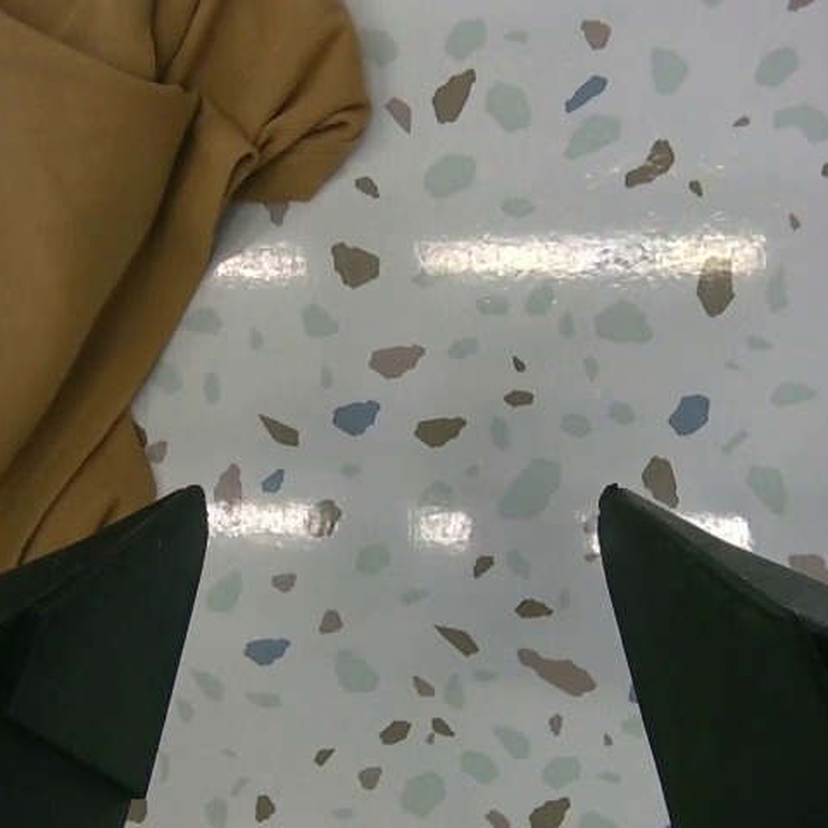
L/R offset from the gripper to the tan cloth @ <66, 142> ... left 10 cm
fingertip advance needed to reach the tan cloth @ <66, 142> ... 11 cm
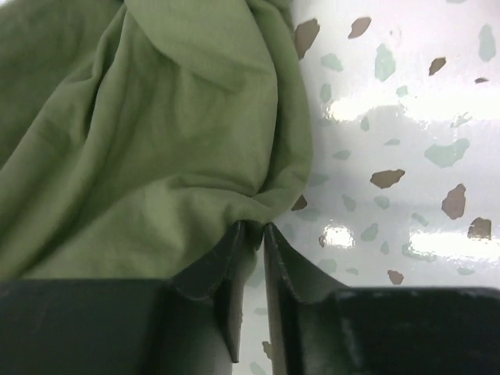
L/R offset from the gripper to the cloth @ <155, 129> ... left 7 cm
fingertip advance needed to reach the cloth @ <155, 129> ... 8 cm
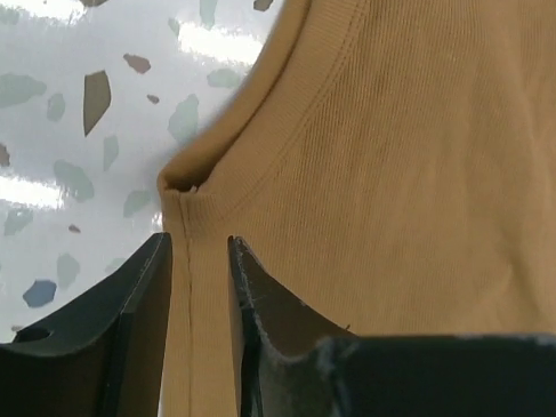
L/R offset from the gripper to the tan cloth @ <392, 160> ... right 9 cm
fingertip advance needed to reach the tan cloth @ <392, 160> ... 6 cm
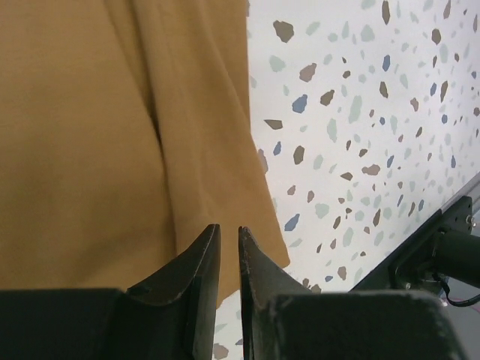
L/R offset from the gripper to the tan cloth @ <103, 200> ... left 7 cm
